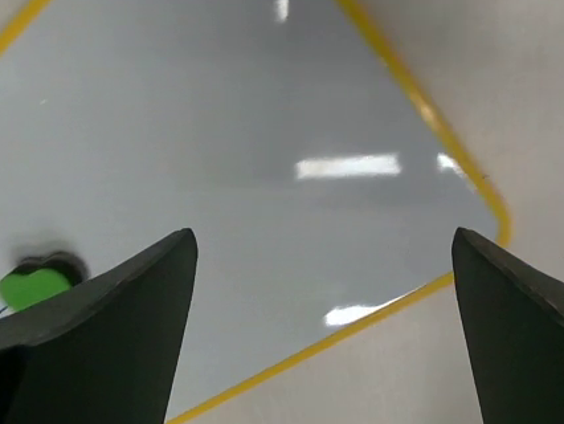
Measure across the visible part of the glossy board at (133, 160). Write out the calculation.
Actual size ≈ 20.8 cm
Edge pixels: (30, 25), (284, 356)
Size in the image = √((284 − 30)² + (356 − 25)²) = 417 px
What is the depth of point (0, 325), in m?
0.083
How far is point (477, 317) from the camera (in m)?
0.125
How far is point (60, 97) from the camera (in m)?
0.241
